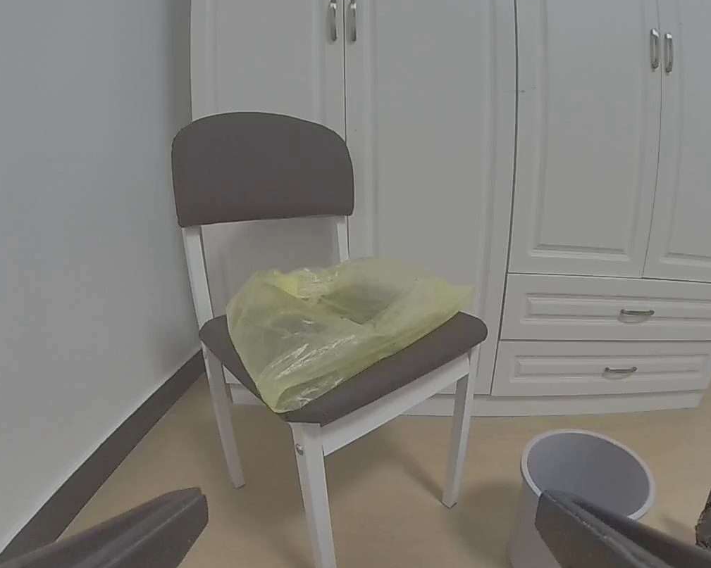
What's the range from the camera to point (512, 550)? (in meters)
0.528 meters.
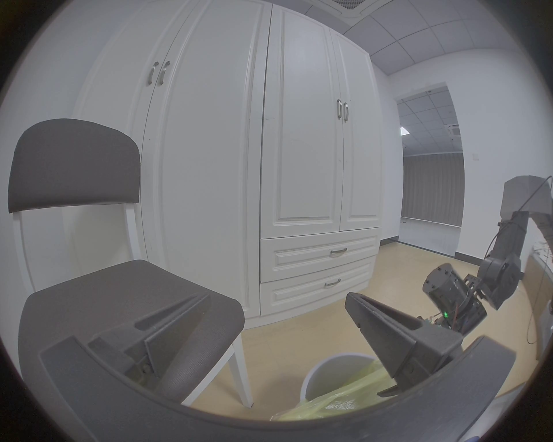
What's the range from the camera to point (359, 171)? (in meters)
0.693 meters.
